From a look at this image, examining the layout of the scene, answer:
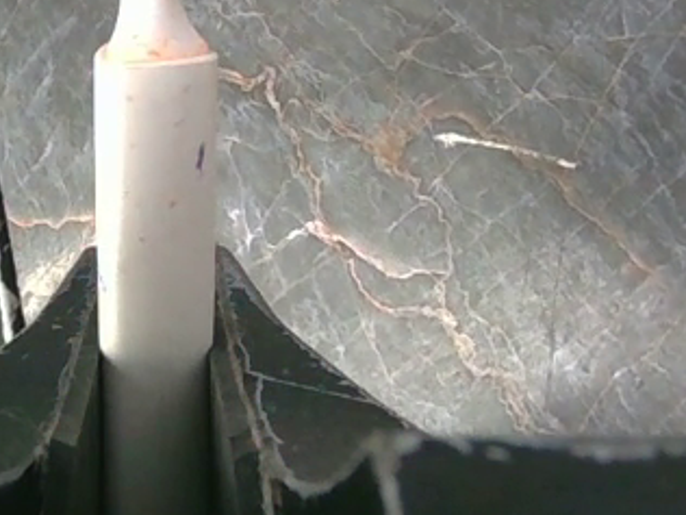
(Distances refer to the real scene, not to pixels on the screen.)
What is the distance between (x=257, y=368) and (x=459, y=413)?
4.93 inches

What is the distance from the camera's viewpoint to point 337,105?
0.245 meters

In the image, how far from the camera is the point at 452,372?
0.217m

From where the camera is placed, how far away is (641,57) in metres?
0.208

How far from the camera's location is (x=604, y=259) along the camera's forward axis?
0.671ft

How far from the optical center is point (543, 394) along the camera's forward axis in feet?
0.676

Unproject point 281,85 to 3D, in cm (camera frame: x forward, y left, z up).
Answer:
(25.6, 1.7, 4.7)

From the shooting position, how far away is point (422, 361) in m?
0.221

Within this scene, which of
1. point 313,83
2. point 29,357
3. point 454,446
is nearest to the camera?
point 454,446

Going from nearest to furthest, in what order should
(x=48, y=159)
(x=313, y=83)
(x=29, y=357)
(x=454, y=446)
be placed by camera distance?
(x=454, y=446) < (x=29, y=357) < (x=313, y=83) < (x=48, y=159)

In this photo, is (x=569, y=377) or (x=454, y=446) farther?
(x=569, y=377)

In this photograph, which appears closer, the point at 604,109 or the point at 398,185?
the point at 604,109

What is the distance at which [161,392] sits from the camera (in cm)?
9.9

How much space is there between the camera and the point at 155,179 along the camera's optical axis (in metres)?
0.092

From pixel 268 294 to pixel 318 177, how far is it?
3.3 cm

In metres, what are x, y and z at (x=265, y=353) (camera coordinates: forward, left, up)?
(0.099, 0.008, -0.010)

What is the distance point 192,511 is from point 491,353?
119mm

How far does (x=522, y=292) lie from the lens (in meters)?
0.212

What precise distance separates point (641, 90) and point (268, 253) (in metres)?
0.097

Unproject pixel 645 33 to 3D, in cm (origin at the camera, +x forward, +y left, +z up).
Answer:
(20.8, -6.3, 4.8)

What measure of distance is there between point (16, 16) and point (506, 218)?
0.678ft

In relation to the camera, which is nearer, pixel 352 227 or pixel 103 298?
pixel 103 298
